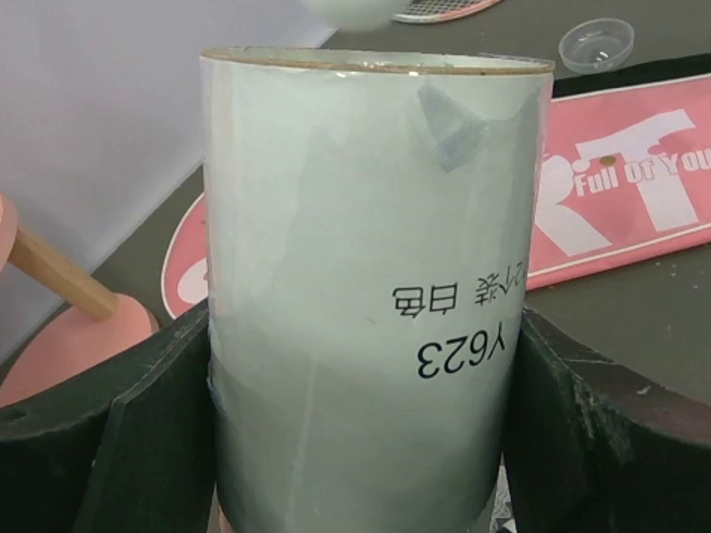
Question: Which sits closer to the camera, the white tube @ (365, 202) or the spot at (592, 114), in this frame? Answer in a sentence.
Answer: From the camera's viewpoint, the closer of the white tube @ (365, 202) and the spot at (592, 114) is the white tube @ (365, 202).

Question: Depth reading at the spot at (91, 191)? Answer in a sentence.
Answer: Measured from the camera, the spot at (91, 191) is 66.7 centimetres away.

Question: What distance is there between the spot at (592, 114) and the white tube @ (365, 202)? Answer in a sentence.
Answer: distance from the spot at (592, 114) to the white tube @ (365, 202) is roughly 45.6 centimetres

